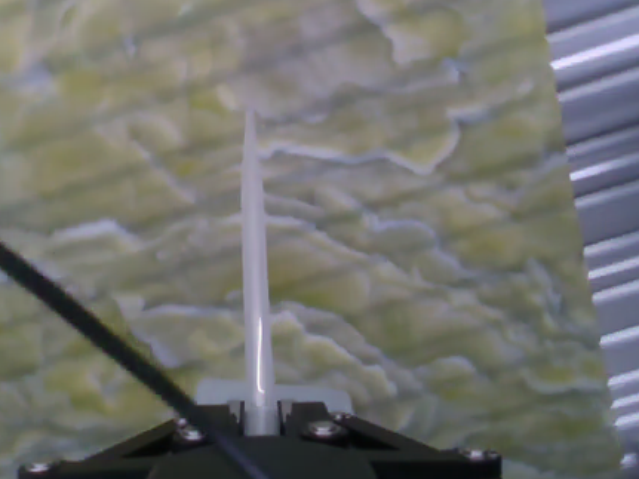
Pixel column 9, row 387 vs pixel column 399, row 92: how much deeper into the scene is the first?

2.7in, approximately.

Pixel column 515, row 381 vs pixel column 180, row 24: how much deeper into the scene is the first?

4.5in, approximately.

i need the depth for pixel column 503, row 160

Pixel column 503, row 160 sits about 18.2in away.

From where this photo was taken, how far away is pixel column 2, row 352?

Pixel column 2, row 352 sits about 19.6in away.

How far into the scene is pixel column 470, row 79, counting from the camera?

About 17.3in from the camera.

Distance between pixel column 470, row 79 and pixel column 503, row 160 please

The distance is about 2.4in.

